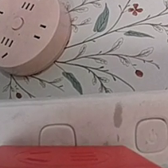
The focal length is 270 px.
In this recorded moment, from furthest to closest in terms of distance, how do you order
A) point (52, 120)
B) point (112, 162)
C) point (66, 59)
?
point (66, 59), point (52, 120), point (112, 162)

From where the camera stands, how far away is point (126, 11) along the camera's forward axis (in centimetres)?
27.2

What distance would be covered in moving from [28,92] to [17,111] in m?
0.17

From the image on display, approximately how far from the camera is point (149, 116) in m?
0.12

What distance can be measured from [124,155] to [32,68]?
7.95 inches

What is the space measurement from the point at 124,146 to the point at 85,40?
7.11 inches

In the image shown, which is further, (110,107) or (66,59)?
(66,59)

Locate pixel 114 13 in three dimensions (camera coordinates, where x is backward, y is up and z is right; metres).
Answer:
(-0.276, 0.074, 0.033)

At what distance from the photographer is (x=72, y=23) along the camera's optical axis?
0.953ft

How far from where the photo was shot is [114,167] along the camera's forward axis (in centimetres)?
7.0

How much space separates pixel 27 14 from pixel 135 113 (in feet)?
0.66

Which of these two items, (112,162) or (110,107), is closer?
(112,162)

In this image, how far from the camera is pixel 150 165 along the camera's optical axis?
0.234 feet

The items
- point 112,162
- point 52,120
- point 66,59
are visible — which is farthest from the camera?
point 66,59

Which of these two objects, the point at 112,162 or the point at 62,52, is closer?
the point at 112,162

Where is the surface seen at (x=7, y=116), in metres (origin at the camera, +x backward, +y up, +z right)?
(-0.112, -0.014, -0.032)

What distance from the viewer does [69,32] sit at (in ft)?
0.94

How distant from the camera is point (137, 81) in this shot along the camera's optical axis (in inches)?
9.70

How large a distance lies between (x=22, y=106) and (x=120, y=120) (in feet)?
0.14

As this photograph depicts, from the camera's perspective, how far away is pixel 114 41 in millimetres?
266

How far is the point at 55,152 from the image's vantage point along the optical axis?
94mm

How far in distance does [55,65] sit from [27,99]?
0.17 metres

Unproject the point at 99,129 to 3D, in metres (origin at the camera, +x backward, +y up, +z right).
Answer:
(-0.114, -0.019, 0.007)
